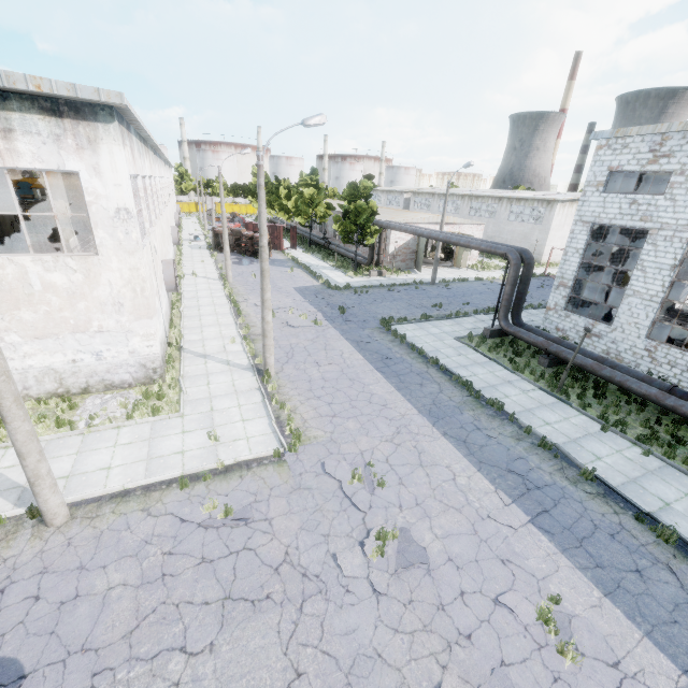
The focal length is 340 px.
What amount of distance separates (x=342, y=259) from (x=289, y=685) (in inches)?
1549

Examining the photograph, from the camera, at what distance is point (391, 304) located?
26.4 meters

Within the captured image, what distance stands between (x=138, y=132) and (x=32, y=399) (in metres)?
13.0

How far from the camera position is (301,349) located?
18312 mm

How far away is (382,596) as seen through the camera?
743 centimetres

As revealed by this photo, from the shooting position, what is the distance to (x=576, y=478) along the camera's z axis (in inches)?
426

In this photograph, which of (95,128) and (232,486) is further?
(95,128)

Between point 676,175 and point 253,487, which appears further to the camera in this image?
point 676,175

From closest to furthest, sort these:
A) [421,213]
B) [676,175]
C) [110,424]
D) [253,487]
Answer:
1. [253,487]
2. [110,424]
3. [676,175]
4. [421,213]

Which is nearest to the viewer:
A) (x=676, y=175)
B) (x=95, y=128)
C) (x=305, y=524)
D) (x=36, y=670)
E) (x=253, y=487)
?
(x=36, y=670)

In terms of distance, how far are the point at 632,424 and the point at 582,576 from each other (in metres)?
8.53

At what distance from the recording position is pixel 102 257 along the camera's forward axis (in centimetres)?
1205

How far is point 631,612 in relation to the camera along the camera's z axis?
24.3ft

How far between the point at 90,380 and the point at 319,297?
1653 cm

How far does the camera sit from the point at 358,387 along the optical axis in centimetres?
1516

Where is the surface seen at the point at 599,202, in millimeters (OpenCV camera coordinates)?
(13835, -7660, 18641)

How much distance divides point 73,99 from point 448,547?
1629cm

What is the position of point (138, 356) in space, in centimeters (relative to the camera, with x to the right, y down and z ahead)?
(-828, 50, 1383)

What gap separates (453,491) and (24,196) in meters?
34.4

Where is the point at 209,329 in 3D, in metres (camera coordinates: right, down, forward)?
(-7.91, -0.85, 20.17)

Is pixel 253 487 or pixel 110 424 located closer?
pixel 253 487

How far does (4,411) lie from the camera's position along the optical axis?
7.08 meters

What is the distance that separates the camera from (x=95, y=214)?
11.5m
